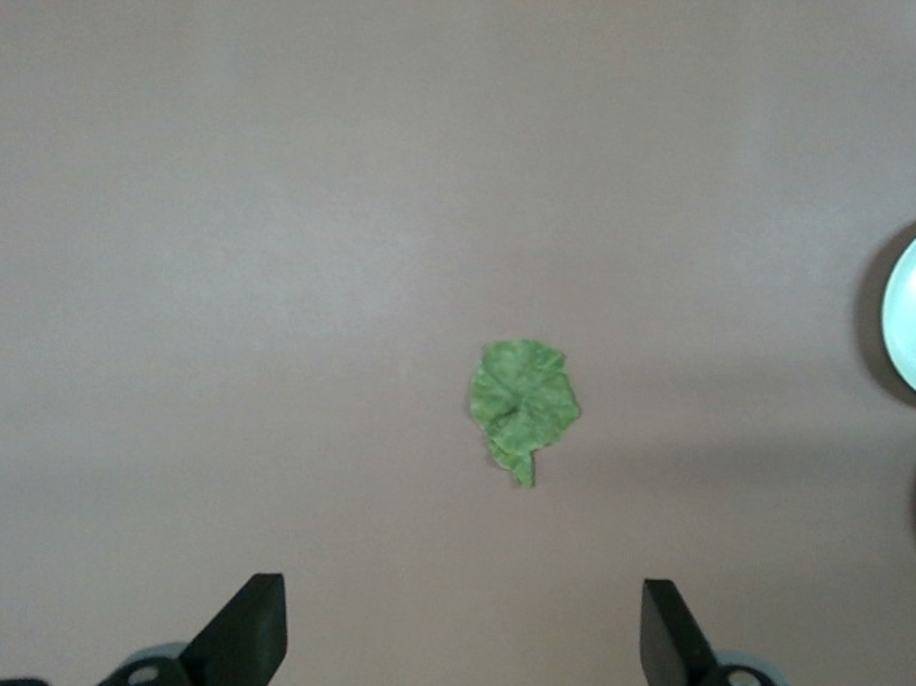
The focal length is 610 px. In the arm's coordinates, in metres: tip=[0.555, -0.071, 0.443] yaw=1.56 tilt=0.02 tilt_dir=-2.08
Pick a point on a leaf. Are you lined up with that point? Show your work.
Leaf: pixel (523, 404)
Where the gripper would land: (501, 408)
Gap right in the image ≈ 0.022 m
Gap up in the image ≈ 0.003 m
Image right, in the arm's axes = (cos(yaw), sin(yaw)) = (cos(1.56), sin(1.56)) = (0.011, 1.000)
Image up, in the arm's axes = (-sin(yaw), cos(yaw)) = (-1.000, 0.011)
Move = gap right · image right + gap up · image up = 0.022 · (0.011, 1.000) + 0.003 · (-1.000, 0.011) = (-0.003, 0.022) m
New position = tip + move = (0.555, -0.071) + (-0.003, 0.022) = (0.552, -0.049) m
Length of the move = √((-0.003)² + 0.022²) = 0.022 m
Lined up (within 0.02 m)? 0.022 ≥ 0.02, so no
